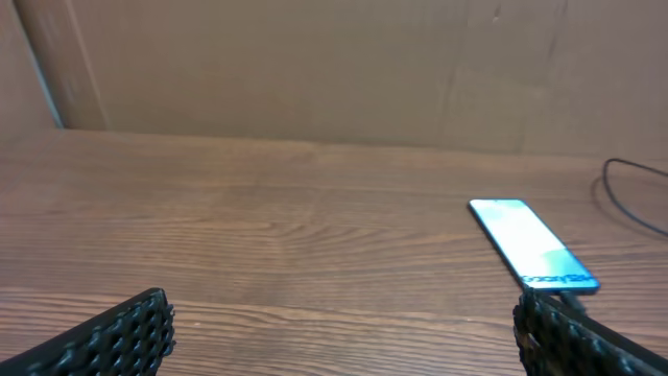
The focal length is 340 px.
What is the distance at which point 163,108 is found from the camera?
62.6 cm

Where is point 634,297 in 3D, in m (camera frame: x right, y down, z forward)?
(0.288, 0.105, 0.323)

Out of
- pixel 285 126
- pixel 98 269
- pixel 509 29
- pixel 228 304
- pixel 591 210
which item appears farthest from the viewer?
pixel 285 126

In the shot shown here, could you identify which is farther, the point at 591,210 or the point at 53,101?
the point at 53,101

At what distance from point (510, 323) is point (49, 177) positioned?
1.995 feet

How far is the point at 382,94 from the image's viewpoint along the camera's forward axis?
581 millimetres

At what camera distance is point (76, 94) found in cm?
62.7

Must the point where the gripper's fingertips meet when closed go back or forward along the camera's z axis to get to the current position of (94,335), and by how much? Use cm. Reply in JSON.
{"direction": "back", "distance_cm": 2.9}

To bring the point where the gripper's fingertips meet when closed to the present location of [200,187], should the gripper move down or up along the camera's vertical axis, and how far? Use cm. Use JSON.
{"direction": "up", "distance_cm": 3.5}

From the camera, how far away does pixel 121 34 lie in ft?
1.852

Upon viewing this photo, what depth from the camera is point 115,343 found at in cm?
7.1

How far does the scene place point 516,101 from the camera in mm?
572

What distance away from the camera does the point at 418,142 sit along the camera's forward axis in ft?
2.043

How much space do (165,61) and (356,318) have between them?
539 mm

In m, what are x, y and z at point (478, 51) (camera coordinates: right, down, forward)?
(0.229, -0.217, 0.536)

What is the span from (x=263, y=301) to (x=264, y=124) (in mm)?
395

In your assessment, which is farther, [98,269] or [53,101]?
[53,101]

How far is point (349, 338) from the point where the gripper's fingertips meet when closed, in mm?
199

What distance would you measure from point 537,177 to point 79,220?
0.637 meters

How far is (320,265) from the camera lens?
345mm

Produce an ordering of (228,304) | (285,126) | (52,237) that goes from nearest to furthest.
(228,304)
(52,237)
(285,126)

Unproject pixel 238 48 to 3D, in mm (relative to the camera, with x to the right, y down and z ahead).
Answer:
(-159, -232, 559)

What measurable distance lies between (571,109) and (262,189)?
0.533 m

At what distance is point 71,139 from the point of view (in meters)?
0.597

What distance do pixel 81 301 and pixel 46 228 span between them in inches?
5.75

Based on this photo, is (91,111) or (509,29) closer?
(509,29)

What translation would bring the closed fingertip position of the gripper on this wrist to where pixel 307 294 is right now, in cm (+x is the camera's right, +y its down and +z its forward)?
(-2.4, 6.3, 21.7)
